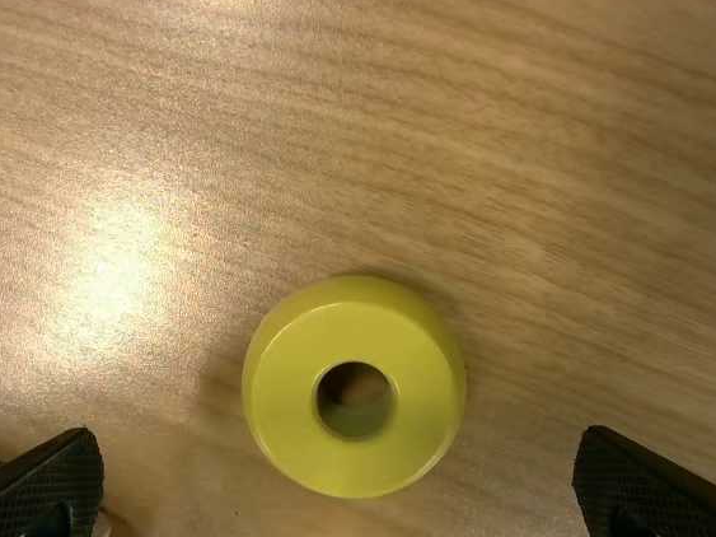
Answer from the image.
1. Say which is more distant from the camera: point 430,396 or point 463,536.
Point 463,536.
2. What distance is point 417,65 from the camera at (cm)?
11.1 centimeters.
3. Can you tell if point 696,88 is more than 5 centimeters away from the camera? True or false?
True.
4. How far off is point 608,88 from whoever took this picture (cm)?
11.2 centimeters.
5. So how far away from us is point 710,186 in this picture (cm)?
11.5 centimeters.
6. Please estimate how far point 347,182 lies from point 430,396. In cm, please.
5.1 centimeters.
7. Where along the depth axis is point 347,182, counting from the camera (cm)?
11.5 centimeters.
8. what is distance between point 608,88 and point 696,88
In cm, please.
1.9 centimeters.
